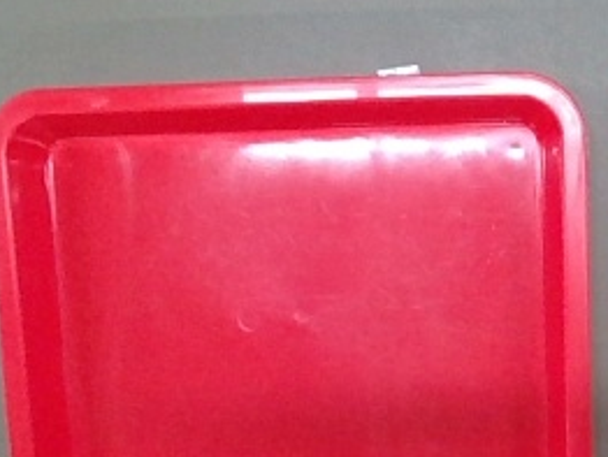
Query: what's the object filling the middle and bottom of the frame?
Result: It's a shallow tray with a raised rim.
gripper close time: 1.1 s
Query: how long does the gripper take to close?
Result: 1.1 s
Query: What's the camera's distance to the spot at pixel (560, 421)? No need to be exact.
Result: approximately 493 millimetres
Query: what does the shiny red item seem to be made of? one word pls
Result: Plastic
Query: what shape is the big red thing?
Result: It looks rectangular with rounded corners.
